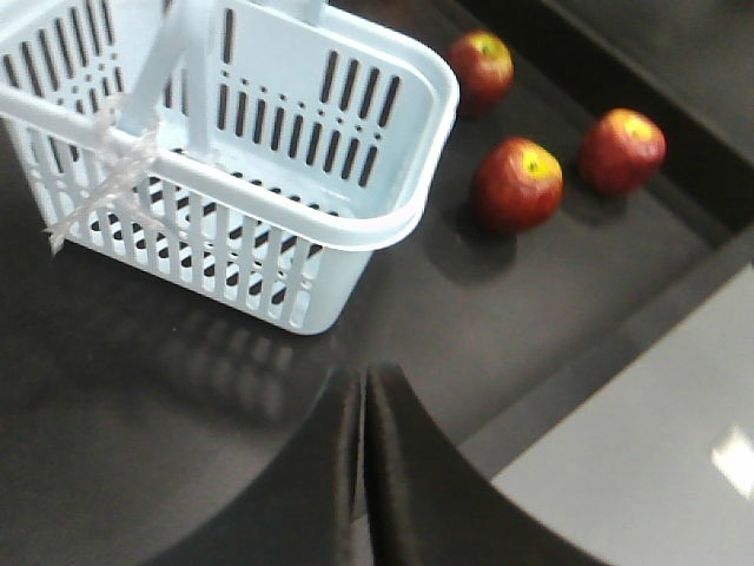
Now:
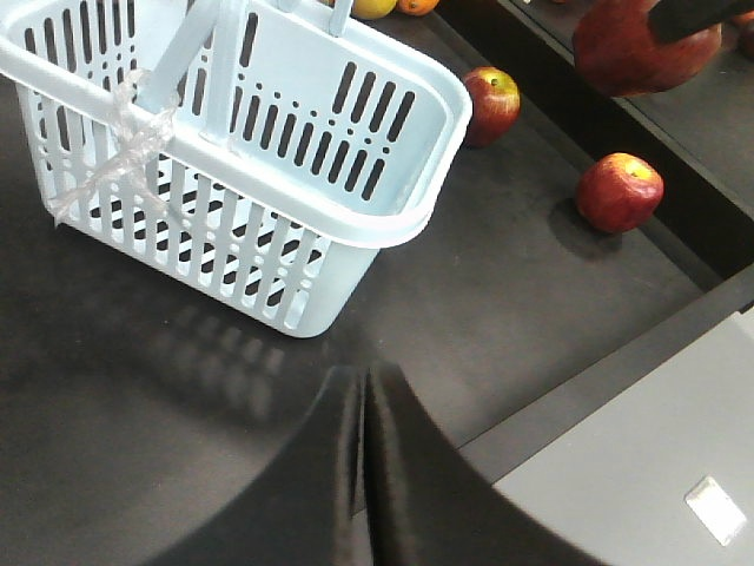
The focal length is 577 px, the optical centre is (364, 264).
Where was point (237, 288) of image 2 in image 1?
[240, 291]
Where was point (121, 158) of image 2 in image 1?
[110, 184]
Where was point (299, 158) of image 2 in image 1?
[293, 150]
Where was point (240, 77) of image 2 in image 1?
[225, 74]
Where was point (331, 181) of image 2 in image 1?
[327, 170]
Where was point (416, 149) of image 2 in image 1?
[407, 134]
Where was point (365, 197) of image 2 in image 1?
[362, 184]
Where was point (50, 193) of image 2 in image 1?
[50, 217]
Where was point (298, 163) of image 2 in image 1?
[292, 155]
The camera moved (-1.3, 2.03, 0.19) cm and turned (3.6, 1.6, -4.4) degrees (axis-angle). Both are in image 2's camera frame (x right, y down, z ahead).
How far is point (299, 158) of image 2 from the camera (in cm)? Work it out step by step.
Same point in image 1: (293, 150)
Lens distortion: small
With the camera's turn undone = (293, 150) rotated by (-3.6, -1.6, 4.4) degrees = (285, 181)
Disparity in y = 181 - 158 = 23 px
Pixels from centre = 181 - 264 = -83 px
Depth = (focal length * move down - pixels from centre * move ahead) / disparity = (577 * 2.03 - (-83) * 0.19) / 23 = (1171.31 - (-15.77)) / 23 = 1187.08 / 23 = 51.6 cm
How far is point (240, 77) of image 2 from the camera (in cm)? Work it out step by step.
Same point in image 1: (225, 74)
Lens distortion: small
With the camera's turn undone = (225, 74) rotated by (-3.6, -1.6, 4.4) degrees = (224, 102)
Disparity in y = 102 - 77 = 25 px
Pixels from centre = 102 - 264 = -162 px
Depth = (focal length * move down - pixels from centre * move ahead) / disparity = (577 * 2.03 - (-162) * 0.19) / 25 = (1171.31 - (-30.78)) / 25 = 1202.09 / 25 = 48.1 cm
